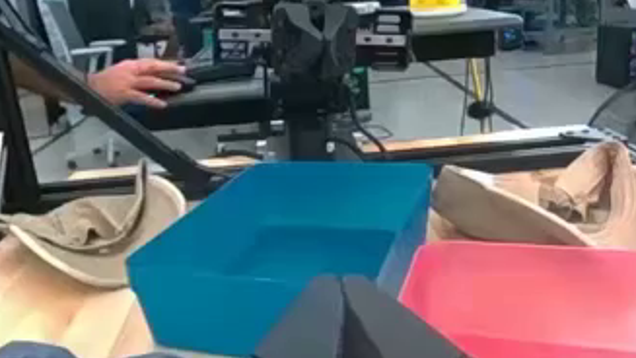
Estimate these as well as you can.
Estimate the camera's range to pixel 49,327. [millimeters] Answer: That's 496mm.
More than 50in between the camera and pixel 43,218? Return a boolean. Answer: false
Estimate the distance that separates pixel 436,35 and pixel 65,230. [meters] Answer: It's about 0.708m.
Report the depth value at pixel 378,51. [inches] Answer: Maybe 23.7in.
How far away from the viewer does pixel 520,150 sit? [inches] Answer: Its depth is about 32.2in.
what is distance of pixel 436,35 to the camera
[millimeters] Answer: The depth is 1089mm.
